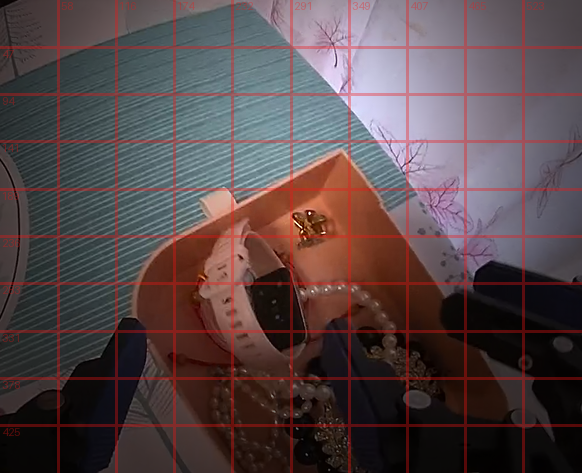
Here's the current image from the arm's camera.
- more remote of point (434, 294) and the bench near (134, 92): the bench near (134, 92)
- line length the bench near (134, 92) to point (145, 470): 0.247 metres
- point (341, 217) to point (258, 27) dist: 0.192 metres
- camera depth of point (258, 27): 0.298 metres
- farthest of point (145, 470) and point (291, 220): point (291, 220)
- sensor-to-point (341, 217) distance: 0.229 metres
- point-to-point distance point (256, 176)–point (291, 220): 0.038 metres
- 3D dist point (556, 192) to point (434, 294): 0.163 metres
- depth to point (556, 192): 0.248 metres
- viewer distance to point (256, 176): 0.240 metres
